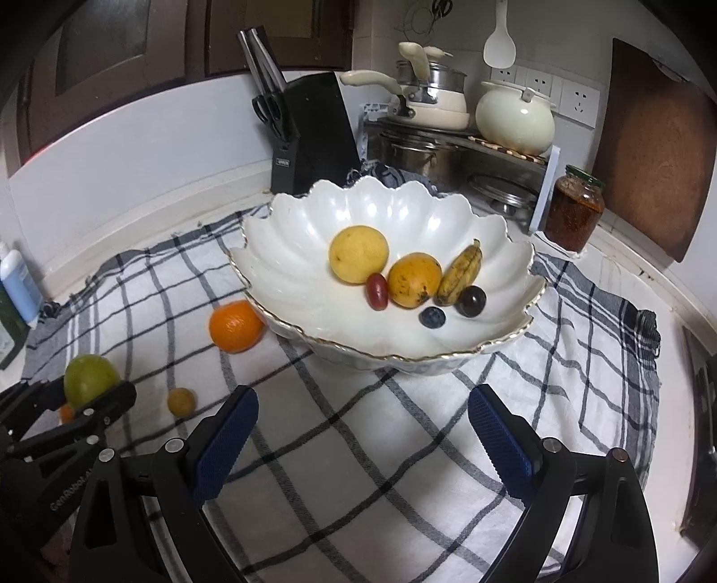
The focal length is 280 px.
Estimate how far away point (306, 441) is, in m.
0.168
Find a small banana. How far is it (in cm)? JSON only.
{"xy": [461, 274], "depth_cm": 25.2}
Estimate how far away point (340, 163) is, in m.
0.462
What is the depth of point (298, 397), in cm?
19.3
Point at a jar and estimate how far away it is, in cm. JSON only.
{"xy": [578, 203], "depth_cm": 32.7}
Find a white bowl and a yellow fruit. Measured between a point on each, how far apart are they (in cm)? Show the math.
White bowl: pixel (282, 262), depth: about 27.4 cm
Yellow fruit: pixel (359, 250), depth: about 23.9 cm
Offset across the image: about 8.0 cm
Depth offset = 27.4 - 23.9 = 3.5 cm
Total distance = sqrt(offset across the image^2 + depth offset^2) = sqrt(8.0^2 + 3.5^2) = 8.7 cm
